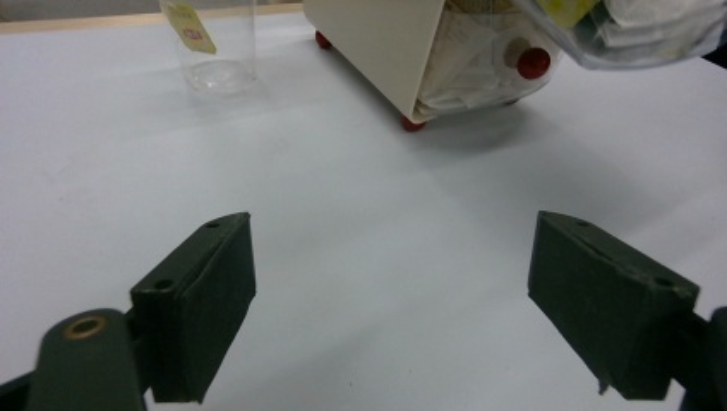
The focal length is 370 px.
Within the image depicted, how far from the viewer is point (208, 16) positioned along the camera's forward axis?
0.682ft

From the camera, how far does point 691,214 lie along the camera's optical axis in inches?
9.28

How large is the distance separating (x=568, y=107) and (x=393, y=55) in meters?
0.17

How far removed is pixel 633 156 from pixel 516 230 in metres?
0.14

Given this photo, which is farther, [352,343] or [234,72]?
[234,72]

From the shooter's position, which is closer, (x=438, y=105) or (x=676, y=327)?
(x=676, y=327)

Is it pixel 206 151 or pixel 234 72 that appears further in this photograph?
pixel 234 72

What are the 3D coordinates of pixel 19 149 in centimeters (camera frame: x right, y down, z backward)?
(-18.1, -3.0, -19.5)

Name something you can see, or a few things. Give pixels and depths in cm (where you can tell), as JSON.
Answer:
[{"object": "cream box", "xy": [403, 52], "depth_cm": 20.8}, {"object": "clear cup", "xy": [208, 45]}]

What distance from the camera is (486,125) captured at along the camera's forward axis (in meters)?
0.27

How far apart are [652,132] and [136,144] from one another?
0.37 m

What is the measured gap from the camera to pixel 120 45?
0.28m

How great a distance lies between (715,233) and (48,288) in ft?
1.16

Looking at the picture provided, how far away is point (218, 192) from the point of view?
7.65 inches

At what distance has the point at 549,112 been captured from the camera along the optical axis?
0.30m

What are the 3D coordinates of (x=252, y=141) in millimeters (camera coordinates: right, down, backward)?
(-67, -39, -224)

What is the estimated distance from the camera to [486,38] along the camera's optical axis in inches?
7.83

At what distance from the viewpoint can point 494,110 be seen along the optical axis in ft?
0.94
